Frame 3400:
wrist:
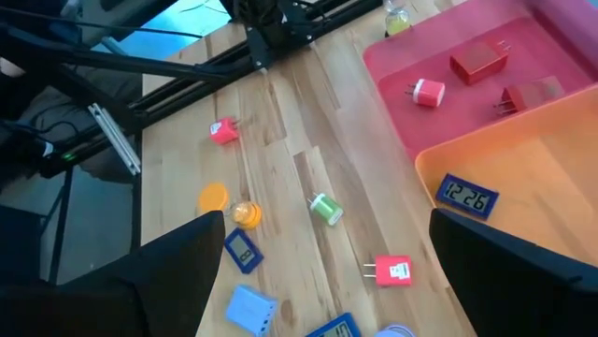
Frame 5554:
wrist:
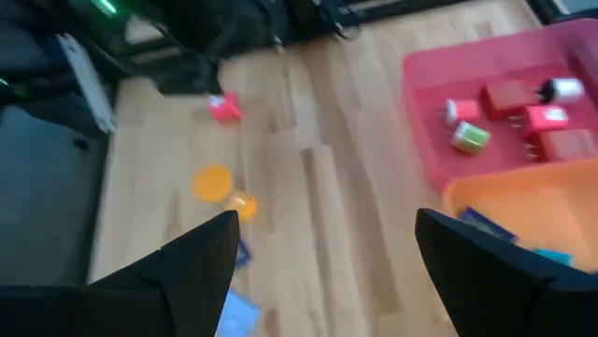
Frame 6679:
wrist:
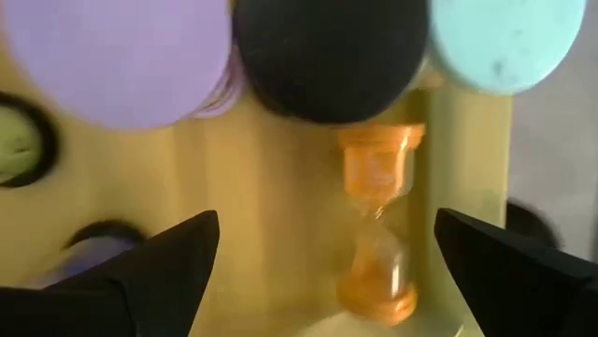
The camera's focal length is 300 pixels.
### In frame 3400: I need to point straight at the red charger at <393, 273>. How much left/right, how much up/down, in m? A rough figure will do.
0.09 m to the right, 0.17 m down

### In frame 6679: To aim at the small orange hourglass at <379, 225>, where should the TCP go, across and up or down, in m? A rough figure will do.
0.03 m to the right, 0.04 m down

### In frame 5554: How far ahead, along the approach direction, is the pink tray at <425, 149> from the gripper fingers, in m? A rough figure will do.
0.27 m

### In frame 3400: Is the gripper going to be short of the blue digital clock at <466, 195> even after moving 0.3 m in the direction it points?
no

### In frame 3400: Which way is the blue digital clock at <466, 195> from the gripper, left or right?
right

